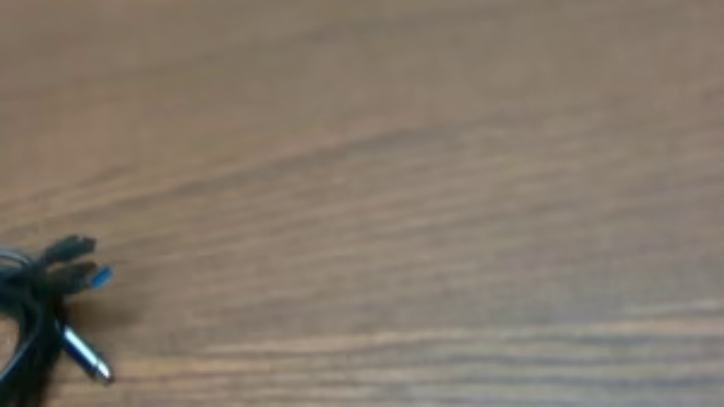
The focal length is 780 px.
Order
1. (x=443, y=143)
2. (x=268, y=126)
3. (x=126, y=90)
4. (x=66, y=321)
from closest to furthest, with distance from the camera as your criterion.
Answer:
(x=66, y=321), (x=443, y=143), (x=268, y=126), (x=126, y=90)

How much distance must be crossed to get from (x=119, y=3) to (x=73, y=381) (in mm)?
309

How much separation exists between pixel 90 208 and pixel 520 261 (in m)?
0.230

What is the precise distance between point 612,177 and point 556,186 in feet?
0.079

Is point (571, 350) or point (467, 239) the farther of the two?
point (467, 239)

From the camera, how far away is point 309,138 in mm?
411

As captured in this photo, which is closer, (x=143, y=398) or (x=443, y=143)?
(x=143, y=398)

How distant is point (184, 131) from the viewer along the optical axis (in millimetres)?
438

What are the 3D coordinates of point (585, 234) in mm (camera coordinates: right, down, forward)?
(94, 13, 330)

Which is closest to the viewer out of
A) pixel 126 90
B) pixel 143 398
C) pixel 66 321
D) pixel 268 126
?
pixel 143 398

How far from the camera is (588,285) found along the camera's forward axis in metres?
0.314

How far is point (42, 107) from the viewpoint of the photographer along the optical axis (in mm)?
488

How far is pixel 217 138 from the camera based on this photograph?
0.428 m

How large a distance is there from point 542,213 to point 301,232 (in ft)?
0.361

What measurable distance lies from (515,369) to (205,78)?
0.874 feet

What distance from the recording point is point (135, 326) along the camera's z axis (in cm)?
35.3

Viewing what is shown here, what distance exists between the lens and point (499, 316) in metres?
0.314

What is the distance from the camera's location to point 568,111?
380 mm

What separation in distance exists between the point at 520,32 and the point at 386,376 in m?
0.215

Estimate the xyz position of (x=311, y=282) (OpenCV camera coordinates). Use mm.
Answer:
(-23, 36, 346)

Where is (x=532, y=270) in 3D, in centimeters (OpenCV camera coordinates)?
(7.0, 2.8, 32.4)

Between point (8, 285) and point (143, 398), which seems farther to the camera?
point (8, 285)

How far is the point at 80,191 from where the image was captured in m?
0.425
